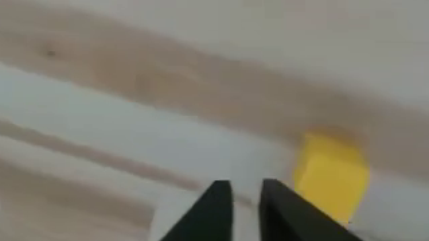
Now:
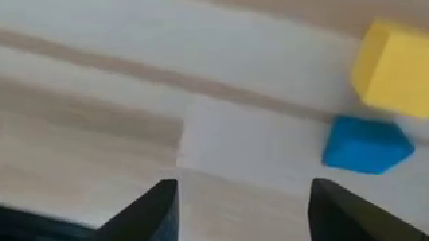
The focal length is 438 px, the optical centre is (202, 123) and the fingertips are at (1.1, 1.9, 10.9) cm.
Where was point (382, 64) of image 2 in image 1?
[307, 173]
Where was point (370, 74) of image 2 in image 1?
[298, 182]
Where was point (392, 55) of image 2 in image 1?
[313, 168]
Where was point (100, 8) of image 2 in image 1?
[94, 114]
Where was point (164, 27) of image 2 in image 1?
[144, 131]
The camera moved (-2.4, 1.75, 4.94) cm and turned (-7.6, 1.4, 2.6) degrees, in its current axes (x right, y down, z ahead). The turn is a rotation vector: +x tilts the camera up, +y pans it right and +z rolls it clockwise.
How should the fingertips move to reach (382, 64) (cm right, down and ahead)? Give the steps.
In image 1: (307, 173)
Lens distortion: small
Corrected for the turn = (307, 173) rotated by (7.6, -1.4, -2.6) degrees = (296, 110)
Disparity in x = 296 - 382 = -86 px
Pixels from centre = 296 - 202 = 94 px
Depth = (focal length * move right - pixels from centre * move ahead) / disparity = (438 * (-2.4) - 94 * 4.94) / (-86) = (-1051.2 - 464.36) / (-86) = -1515.56 / (-86) = 17.6 cm
Right of the camera = (x - centre x) * depth / focal length = (382 - 202) * 17.6 / 438 = 7.2 cm
Down from the camera = (y - centre y) * depth / focal length = (64 - 123) * 17.6 / 438 = -2.4 cm
From the fingertips = (right, down, depth) - fingertips = (7.2, -2.4, 17.6) - (1.1, 1.9, 10.9) = (6.1, -4.3, 6.7) cm
Between the fingers? no
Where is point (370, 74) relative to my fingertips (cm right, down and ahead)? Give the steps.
In image 1: (298, 182)
Lens distortion: small
Corrected for the turn = (298, 182) rotated by (7.6, -1.4, -2.6) degrees = (287, 119)
Disparity in x = 287 - 370 = -83 px
Pixels from centre = 287 - 202 = 85 px
Depth = (focal length * move right - pixels from centre * move ahead) / disparity = (438 * (-2.4) - 85 * 4.94) / (-83) = (-1051.2 - 419.9) / (-83) = -1471.1 / (-83) = 17.7 cm
Right of the camera = (x - centre x) * depth / focal length = (370 - 202) * 17.7 / 438 = 6.8 cm
Down from the camera = (y - centre y) * depth / focal length = (74 - 123) * 17.7 / 438 = -2.0 cm
From the fingertips = (right, down, depth) - fingertips = (6.8, -2.0, 17.7) - (1.1, 1.9, 10.9) = (5.7, -3.9, 6.8) cm
Between the fingers? no
